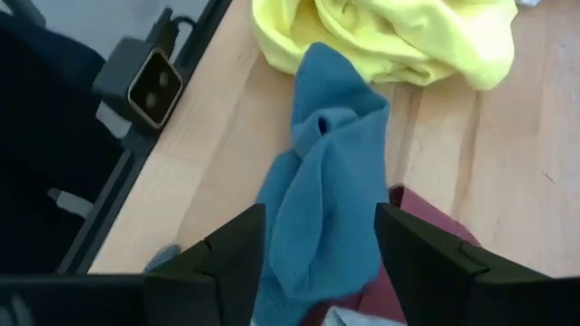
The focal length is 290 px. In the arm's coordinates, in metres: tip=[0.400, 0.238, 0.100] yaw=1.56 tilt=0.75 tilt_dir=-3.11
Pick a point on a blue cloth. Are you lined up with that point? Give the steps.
Blue cloth: pixel (321, 199)
Where the gripper would land if lowered vertically: (314, 236)
Offset right in the image ~ 0.004 m
Offset up in the image ~ 0.018 m
Image right, in the arm's axes = (cos(yaw), sin(yaw)) = (cos(1.56), sin(1.56)) = (0.011, 1.000)
Image up, in the arm's axes = (-sin(yaw), cos(yaw)) = (-1.000, 0.011)
Move = offset right * image right + offset up * image up = 0.004 * (0.011, 1.000) + 0.018 * (-1.000, 0.011) = (-0.018, 0.004) m
Target = tip + move = (0.400, 0.238) + (-0.018, 0.004) = (0.382, 0.242) m
Length of the move = sqrt((-0.018)**2 + 0.004**2) = 0.018 m
Lined up (within 0.02 m)? 0.018 < 0.02, so yes
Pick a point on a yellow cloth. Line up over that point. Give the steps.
Yellow cloth: pixel (398, 37)
Where the gripper would land if lowered vertically: (314, 236)
Offset right in the image ~ 0.060 m
Offset up in the image ~ 0.130 m
Image right, in the arm's axes = (cos(yaw), sin(yaw)) = (cos(1.56), sin(1.56)) = (0.011, 1.000)
Image up, in the arm's axes = (-sin(yaw), cos(yaw)) = (-1.000, 0.011)
Move = offset right * image right + offset up * image up = 0.060 * (0.011, 1.000) + 0.130 * (-1.000, 0.011) = (-0.129, 0.061) m
Target = tip + move = (0.400, 0.238) + (-0.129, 0.061) = (0.271, 0.299) m
Length of the move = sqrt((-0.129)**2 + 0.061**2) = 0.143 m
Lined up before moving (within 0.02 m)? 0.143 >= 0.02, so no
